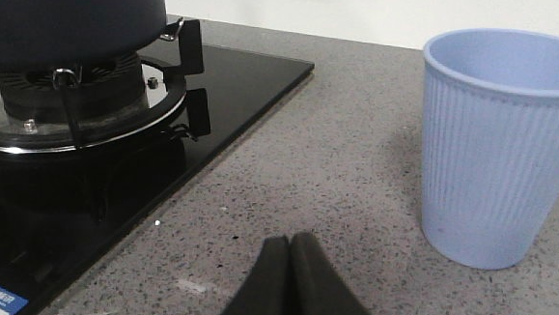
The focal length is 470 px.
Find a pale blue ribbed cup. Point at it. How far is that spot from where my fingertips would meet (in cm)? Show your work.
Where the fingertips would meet: at (297, 270), depth ~ 11.7 cm
Pale blue ribbed cup: at (511, 113), depth ~ 19.0 cm
Ahead = object depth - fingertip depth = 19.0 - 11.7 = 7.3 cm
Right of the fingertips ~ 8.5 cm
Down from the fingertips ~ -4.3 cm
Distance = sqrt(ahead**2 + right**2 + down**2) = sqrt(7.3**2 + 8.5**2 + (-4.3)**2) = 12.0 cm
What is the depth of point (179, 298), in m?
0.231
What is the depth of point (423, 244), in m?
0.262
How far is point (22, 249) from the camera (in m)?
0.251
